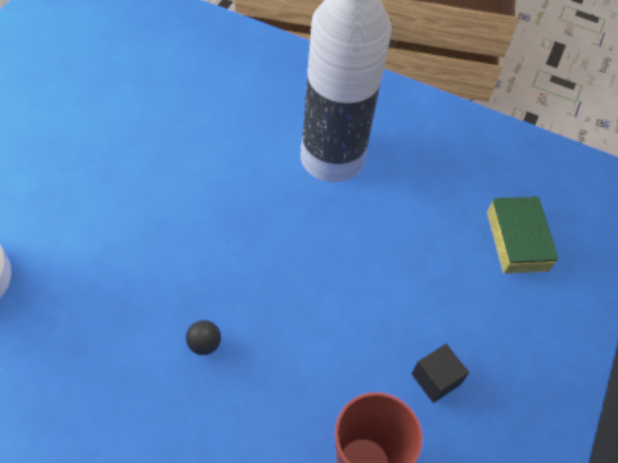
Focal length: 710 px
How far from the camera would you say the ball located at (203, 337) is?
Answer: About 777 millimeters.
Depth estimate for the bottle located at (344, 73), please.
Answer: About 781 millimeters.
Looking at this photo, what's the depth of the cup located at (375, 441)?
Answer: About 757 millimeters.
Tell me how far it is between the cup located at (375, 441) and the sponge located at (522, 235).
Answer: About 322 millimeters.
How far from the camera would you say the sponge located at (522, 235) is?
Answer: About 884 millimeters.
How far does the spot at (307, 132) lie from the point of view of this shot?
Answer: About 899 millimeters.
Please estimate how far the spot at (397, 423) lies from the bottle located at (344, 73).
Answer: About 378 millimeters.
